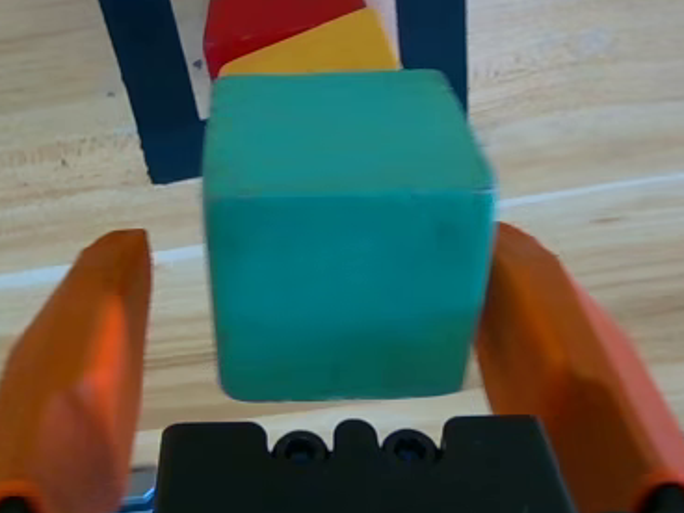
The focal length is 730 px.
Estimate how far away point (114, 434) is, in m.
0.11
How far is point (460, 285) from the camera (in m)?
0.10
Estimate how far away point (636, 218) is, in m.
0.25
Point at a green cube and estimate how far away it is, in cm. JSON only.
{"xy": [350, 188], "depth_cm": 9.8}
